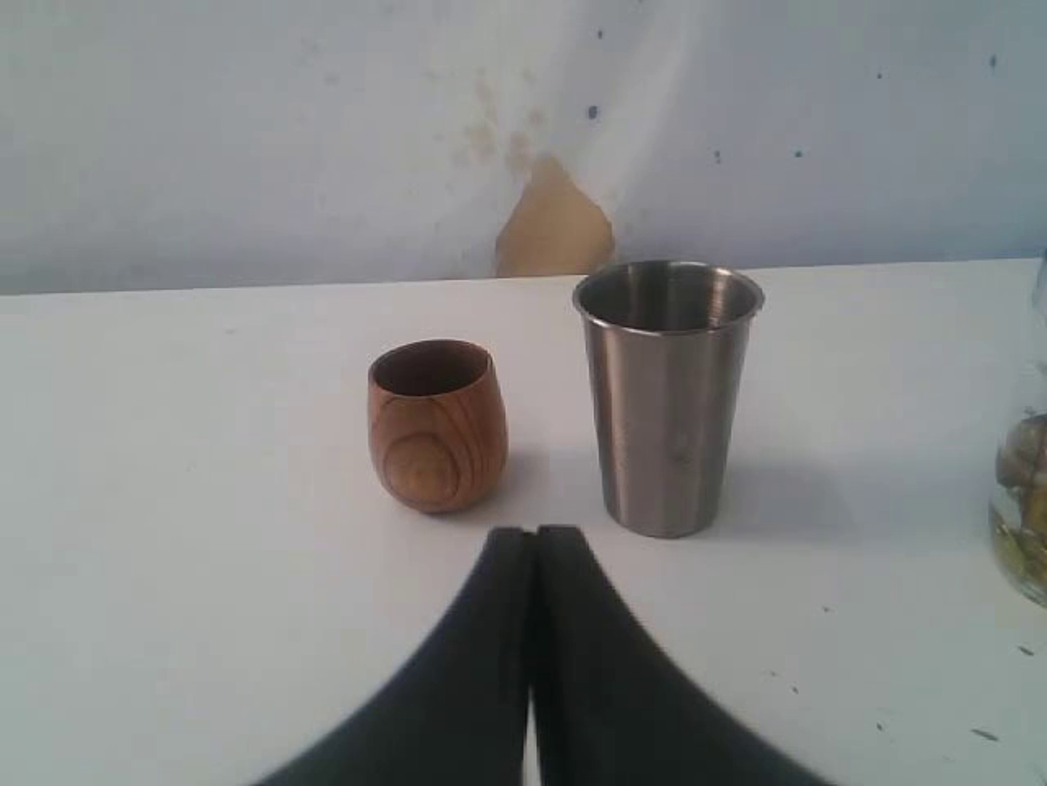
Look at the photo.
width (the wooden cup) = 69 mm.
